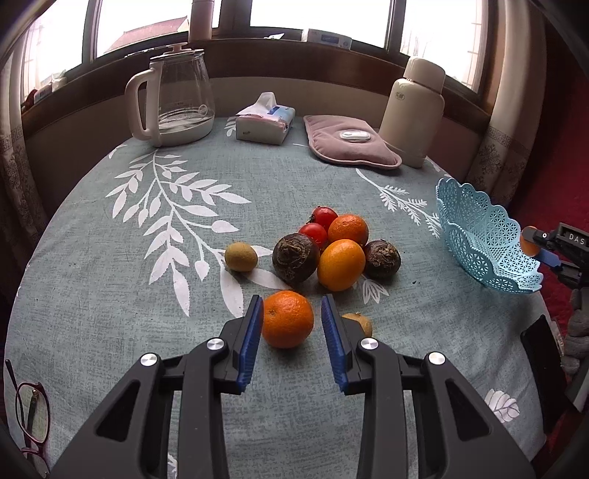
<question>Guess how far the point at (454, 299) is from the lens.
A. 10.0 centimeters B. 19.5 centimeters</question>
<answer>B</answer>
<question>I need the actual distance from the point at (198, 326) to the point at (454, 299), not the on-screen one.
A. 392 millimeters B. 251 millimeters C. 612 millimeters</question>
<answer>B</answer>
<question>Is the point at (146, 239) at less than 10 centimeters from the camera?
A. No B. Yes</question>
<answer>A</answer>
